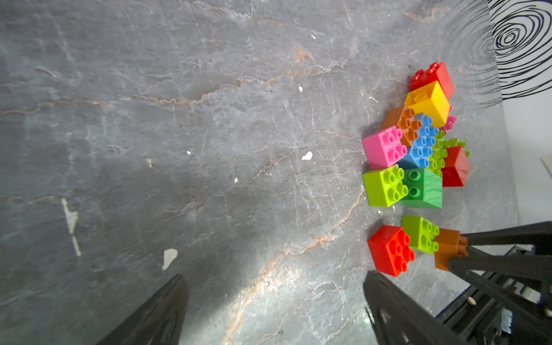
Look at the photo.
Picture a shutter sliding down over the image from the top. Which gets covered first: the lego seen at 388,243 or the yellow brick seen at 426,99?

The yellow brick.

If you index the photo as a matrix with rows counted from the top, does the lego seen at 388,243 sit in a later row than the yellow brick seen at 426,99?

Yes.

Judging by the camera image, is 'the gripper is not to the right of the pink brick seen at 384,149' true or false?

True.

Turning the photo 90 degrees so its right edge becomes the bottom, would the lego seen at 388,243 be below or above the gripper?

Below.

